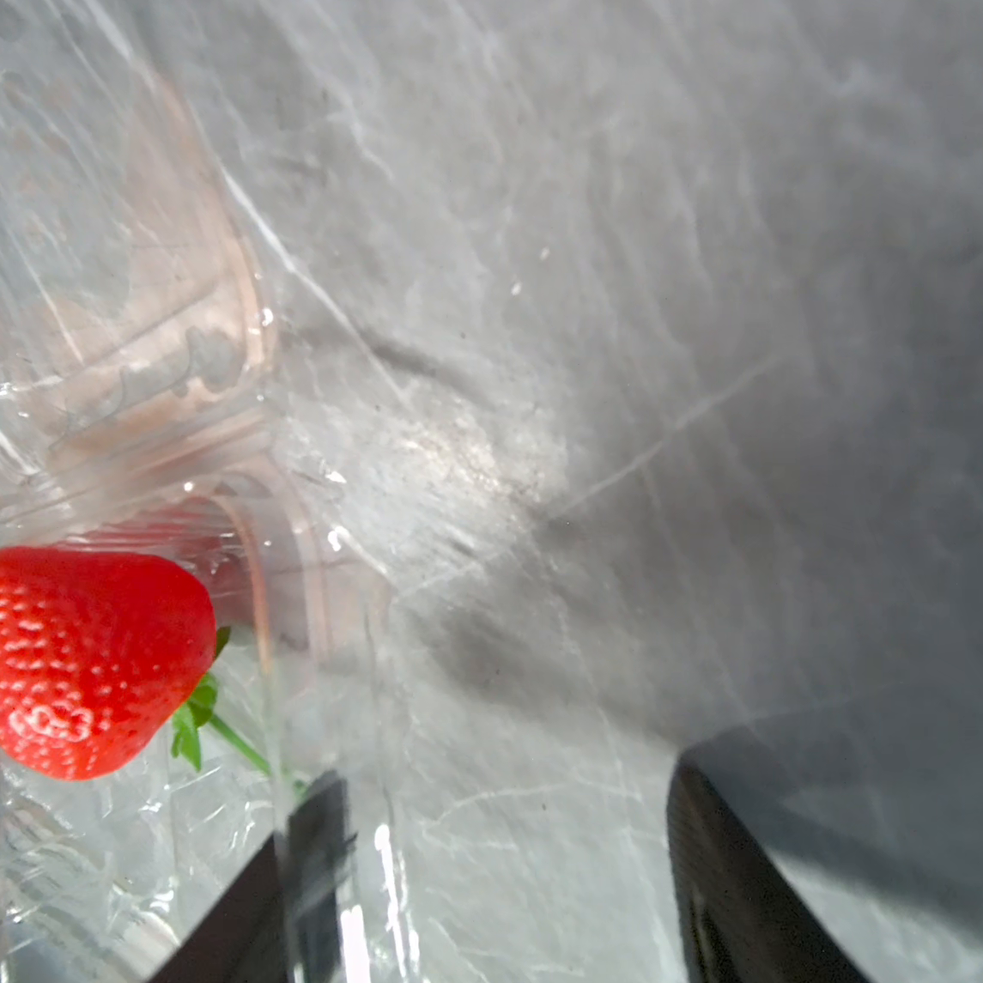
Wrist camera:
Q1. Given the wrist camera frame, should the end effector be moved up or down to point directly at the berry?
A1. That's a move up.

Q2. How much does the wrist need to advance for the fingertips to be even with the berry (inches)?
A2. Approximately 0.6 inches.

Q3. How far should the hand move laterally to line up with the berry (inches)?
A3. About 3.0 inches to the left.

